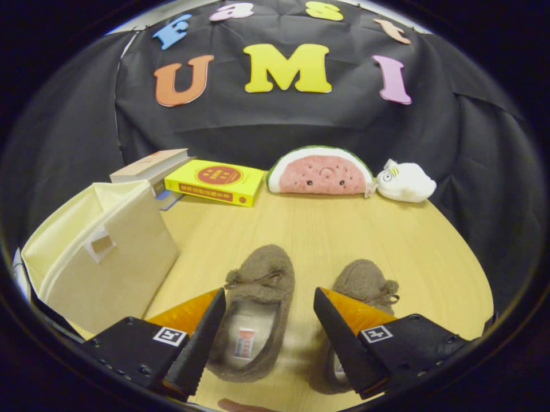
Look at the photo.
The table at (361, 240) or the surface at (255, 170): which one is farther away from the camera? surface at (255, 170)
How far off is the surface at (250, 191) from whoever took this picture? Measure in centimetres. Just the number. 44
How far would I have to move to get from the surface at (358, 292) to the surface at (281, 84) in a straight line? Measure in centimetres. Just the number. 81
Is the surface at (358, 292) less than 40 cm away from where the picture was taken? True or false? true
